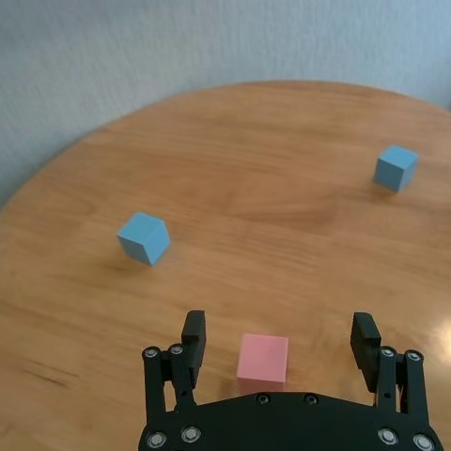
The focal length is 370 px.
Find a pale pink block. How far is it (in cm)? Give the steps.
Pixel: (263, 359)
Endpoints: (237, 363), (286, 367)
Apparent size = √((286 - 237)² + (367 - 363)²) = 49 px
Real size ≈ 3.1 cm
Depth = focal length × real size / apparent size = 370 × 3.1 / 49 = 23.4 cm
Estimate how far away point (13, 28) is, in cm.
38.8
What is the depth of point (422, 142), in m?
0.43
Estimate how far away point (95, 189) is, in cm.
41.3
